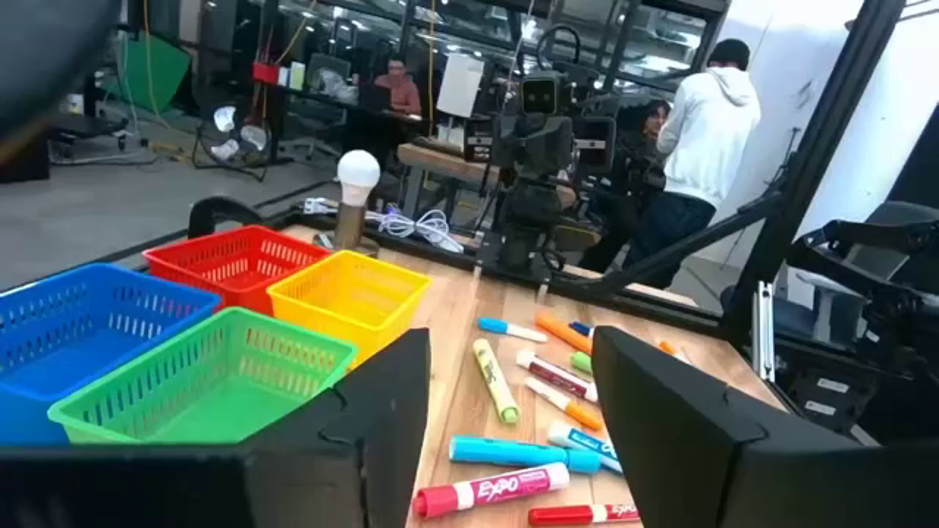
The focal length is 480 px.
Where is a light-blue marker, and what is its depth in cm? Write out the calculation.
Position in the image: (471, 448)
Endpoints: (449, 447), (600, 461)
Span in the image = sqrt((600 - 449)**2 + (461 - 447)**2) = 152 px
True span ~ 12.3 cm
Depth = focal length * true span / span in the image = 480 * 12.3 / 152 = 38.8 cm
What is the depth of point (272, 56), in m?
4.23
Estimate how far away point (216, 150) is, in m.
4.19
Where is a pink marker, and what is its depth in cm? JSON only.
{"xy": [455, 497], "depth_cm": 31.0}
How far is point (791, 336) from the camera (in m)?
0.76
